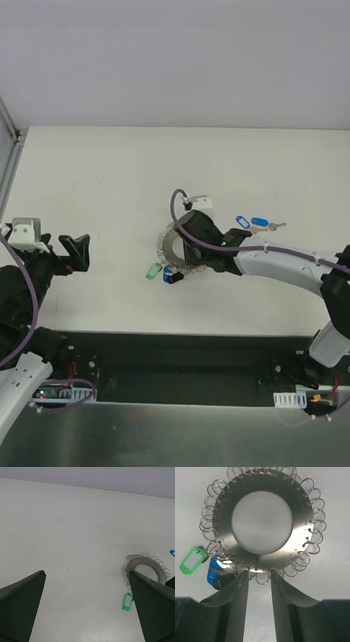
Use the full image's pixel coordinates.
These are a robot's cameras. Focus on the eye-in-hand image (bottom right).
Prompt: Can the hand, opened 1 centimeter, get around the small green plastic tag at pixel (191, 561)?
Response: Nope.

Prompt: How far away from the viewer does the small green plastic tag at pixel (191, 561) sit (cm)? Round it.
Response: Approximately 22 centimeters.

